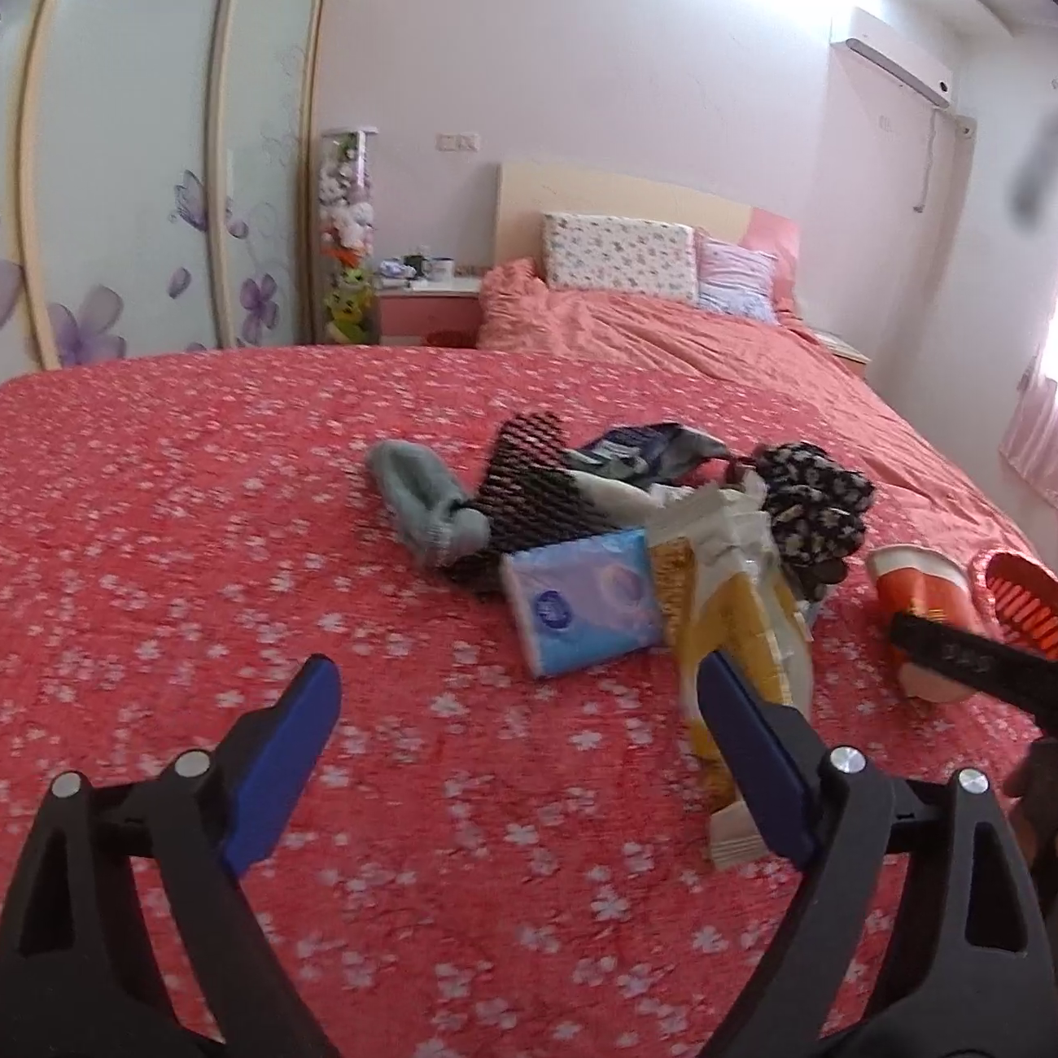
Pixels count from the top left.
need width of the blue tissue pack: 5.7 centimeters
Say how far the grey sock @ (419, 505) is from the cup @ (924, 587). 26.2 centimeters
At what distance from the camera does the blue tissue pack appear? 19.0 centimeters
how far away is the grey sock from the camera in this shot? 22.5 centimeters
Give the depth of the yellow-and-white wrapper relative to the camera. 16.1 centimeters
